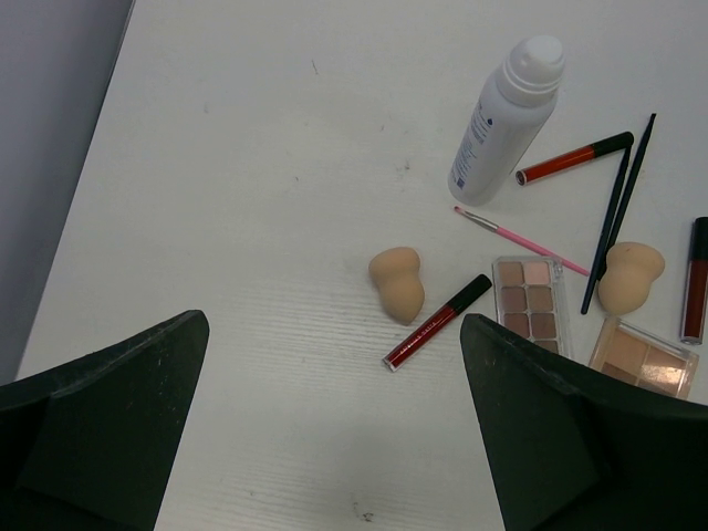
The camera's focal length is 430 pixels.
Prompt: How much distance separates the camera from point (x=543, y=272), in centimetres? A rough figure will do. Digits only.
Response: 34

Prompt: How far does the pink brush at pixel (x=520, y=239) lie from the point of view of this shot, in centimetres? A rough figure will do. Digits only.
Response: 35

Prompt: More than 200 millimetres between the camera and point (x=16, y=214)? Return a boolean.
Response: True

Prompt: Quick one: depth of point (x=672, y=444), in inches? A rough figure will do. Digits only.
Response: 2

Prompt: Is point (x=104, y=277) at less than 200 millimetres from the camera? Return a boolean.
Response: False

